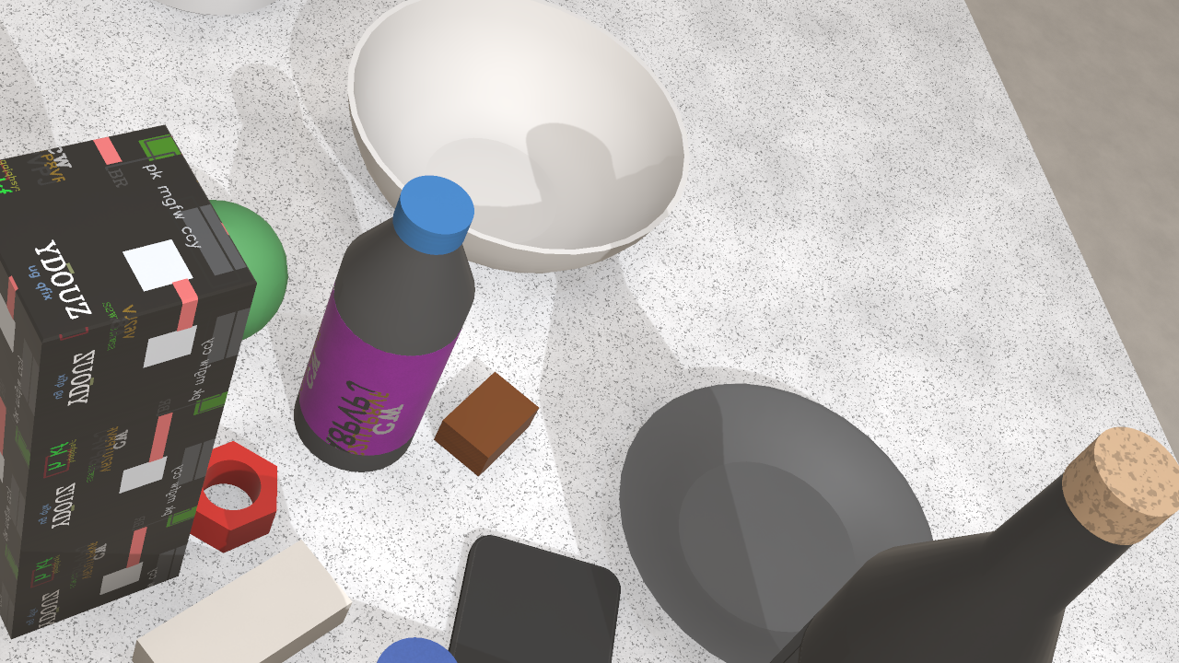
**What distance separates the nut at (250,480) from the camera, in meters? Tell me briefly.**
Somewhere near 0.70 metres.

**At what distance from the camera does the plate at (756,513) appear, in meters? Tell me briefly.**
About 0.78 metres from the camera.

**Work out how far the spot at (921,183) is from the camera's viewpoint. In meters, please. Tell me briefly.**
Looks like 0.98 metres.

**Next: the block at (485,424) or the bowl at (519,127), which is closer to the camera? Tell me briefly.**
Should be the block.

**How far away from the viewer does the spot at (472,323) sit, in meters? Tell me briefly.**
Roughly 0.80 metres from the viewpoint.

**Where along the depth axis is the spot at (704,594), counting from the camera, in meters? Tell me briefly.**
0.74 metres.

